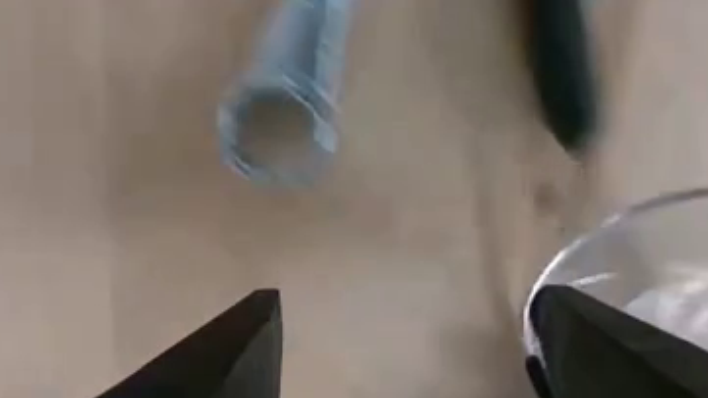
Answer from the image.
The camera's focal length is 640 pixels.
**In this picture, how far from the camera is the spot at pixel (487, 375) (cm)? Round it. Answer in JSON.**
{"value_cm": 13}

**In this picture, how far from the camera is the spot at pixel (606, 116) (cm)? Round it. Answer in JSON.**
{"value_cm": 12}

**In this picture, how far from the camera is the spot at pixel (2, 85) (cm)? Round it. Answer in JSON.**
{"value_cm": 12}

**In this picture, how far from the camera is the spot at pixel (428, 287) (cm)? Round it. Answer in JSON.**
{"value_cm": 13}

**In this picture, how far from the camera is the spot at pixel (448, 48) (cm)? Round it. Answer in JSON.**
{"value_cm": 11}

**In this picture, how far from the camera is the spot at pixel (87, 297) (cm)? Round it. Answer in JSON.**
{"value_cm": 13}

